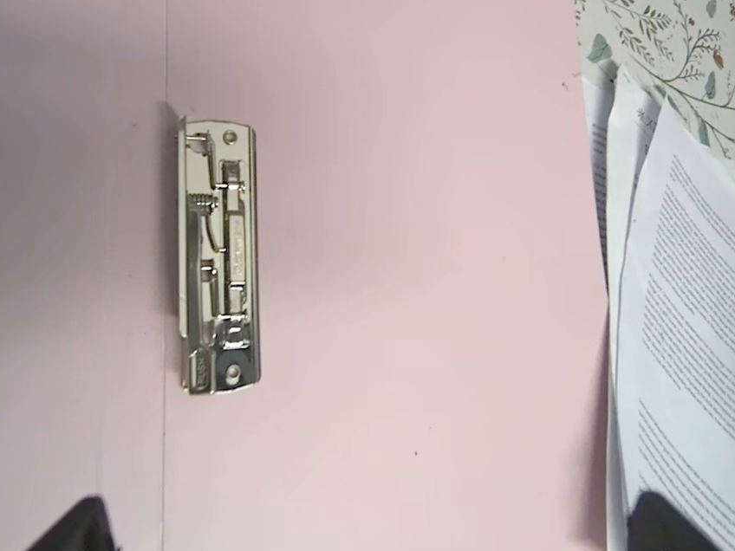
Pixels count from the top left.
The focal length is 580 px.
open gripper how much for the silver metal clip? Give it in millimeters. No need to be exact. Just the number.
29
